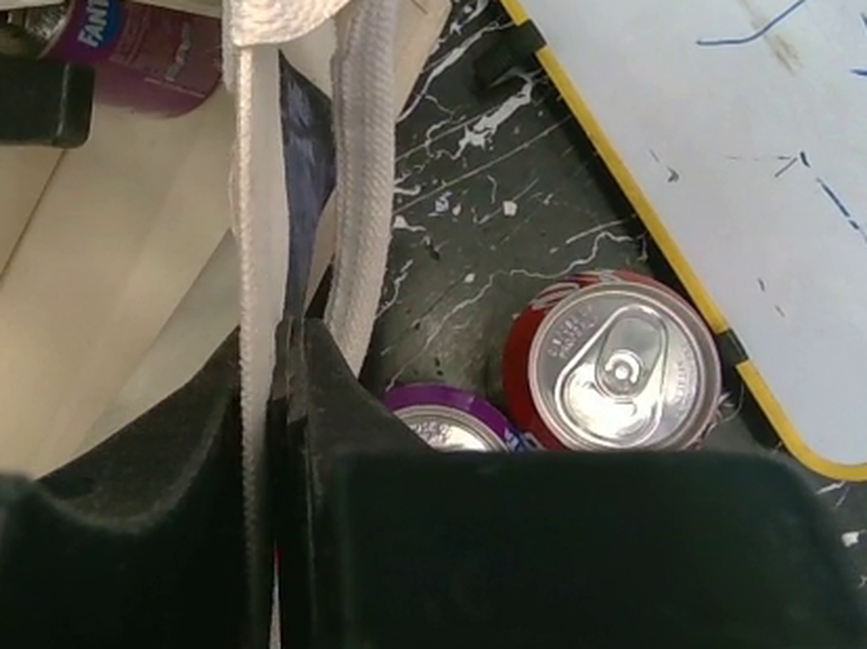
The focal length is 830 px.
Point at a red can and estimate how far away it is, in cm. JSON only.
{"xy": [608, 356], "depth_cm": 24.1}
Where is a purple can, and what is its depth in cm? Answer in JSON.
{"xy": [455, 419], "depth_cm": 24.4}
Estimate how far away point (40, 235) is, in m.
0.383
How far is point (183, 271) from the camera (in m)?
0.380
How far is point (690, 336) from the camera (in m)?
0.241
